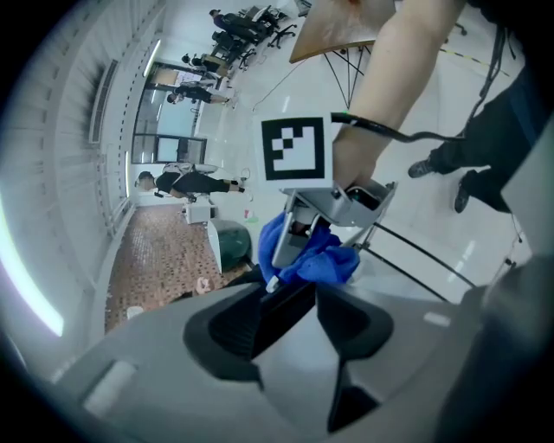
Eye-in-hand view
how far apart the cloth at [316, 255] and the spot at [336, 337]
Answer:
10.0 cm
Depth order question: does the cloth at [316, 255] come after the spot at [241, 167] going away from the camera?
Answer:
No
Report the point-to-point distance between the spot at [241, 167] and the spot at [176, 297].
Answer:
200.6 cm
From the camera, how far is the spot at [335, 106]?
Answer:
81.7 cm
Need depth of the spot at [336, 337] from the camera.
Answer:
6.7 cm
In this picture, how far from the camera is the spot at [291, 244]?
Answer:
14.9 cm
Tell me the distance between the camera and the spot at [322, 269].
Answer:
15.2 cm
